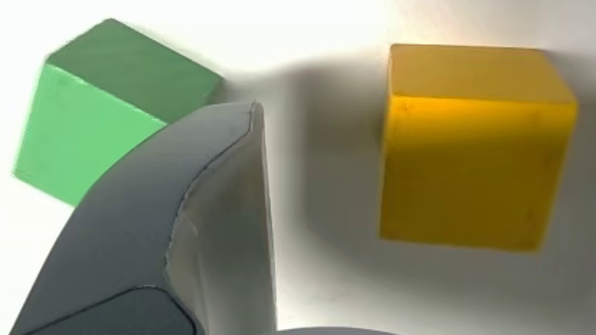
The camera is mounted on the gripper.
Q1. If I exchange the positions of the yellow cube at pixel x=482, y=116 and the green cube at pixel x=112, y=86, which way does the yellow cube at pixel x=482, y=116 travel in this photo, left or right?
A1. Left

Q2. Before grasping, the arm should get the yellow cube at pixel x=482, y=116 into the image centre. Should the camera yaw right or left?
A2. Right

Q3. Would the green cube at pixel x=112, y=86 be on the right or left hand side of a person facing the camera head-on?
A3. Right

